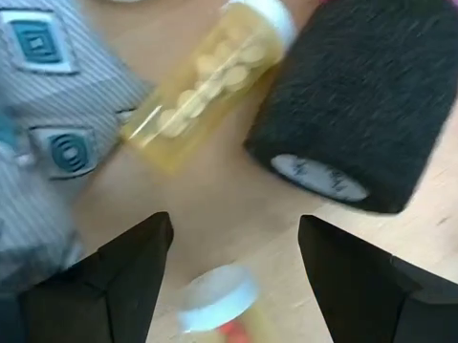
Relative to my fingers, the black roll seen at column 366, row 99 is on my right.
The Euclidean distance from the gripper fingertips to the amber vial seen at column 213, row 80 is 0.050 m.
Aiming the end effector at the black roll seen at column 366, row 99 requires, in the camera image, a move up.
